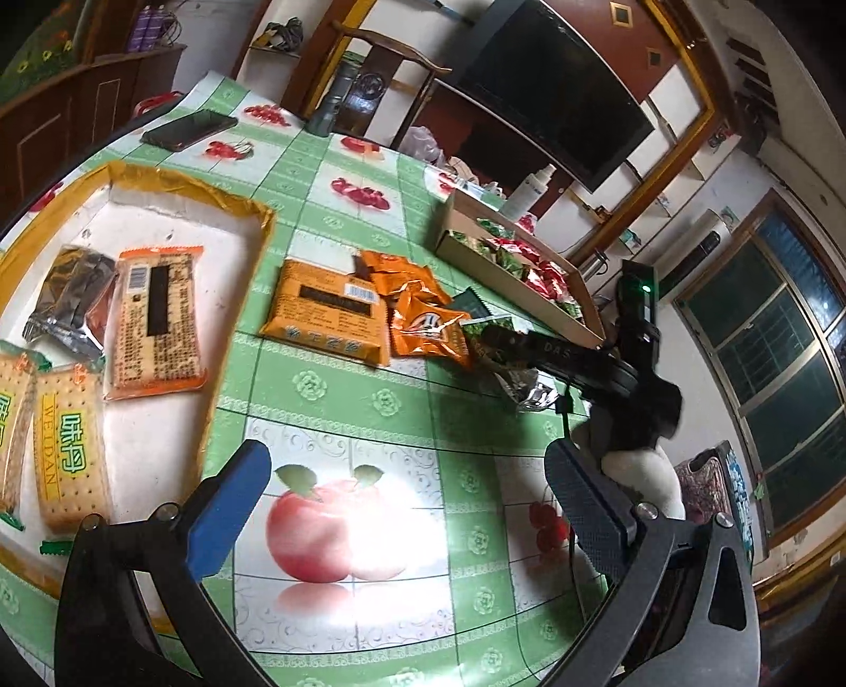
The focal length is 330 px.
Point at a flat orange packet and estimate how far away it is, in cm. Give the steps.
Position in the image: (328, 312)
Opposite edges: (273, 296), (388, 328)
Size in pixels = √((388 - 273)² + (328 - 296)²) = 119 px
True size ≈ 9.2 cm
Distance from the camera = focal length × true size / size in pixels = 330 × 9.2 / 119 = 25.5 cm
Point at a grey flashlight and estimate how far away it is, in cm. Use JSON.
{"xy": [331, 103], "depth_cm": 43.8}
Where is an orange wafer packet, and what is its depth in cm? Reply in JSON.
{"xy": [156, 323], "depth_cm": 15.2}
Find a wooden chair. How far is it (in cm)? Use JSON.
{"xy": [381, 80], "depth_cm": 83.8}
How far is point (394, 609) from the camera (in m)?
0.148
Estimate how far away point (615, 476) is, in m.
0.178
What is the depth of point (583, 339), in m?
0.451
